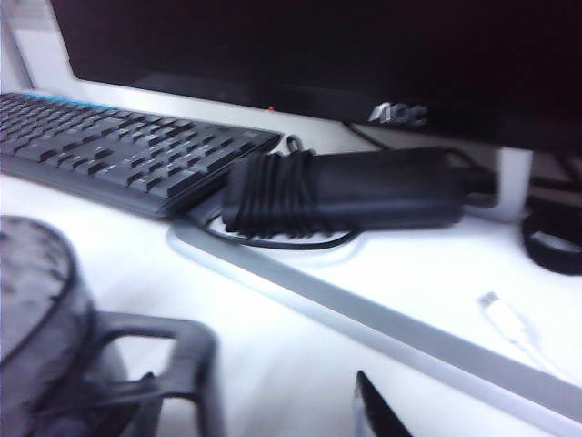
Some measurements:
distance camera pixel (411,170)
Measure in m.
Close to 0.268 meters.

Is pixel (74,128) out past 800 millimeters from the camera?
No

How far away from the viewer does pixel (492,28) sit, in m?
Estimated at 0.152 meters.

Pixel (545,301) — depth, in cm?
That's 21.2 centimeters.

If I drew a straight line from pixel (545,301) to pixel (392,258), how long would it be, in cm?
Looks like 8.1 centimeters.

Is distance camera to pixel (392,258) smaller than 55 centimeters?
Yes

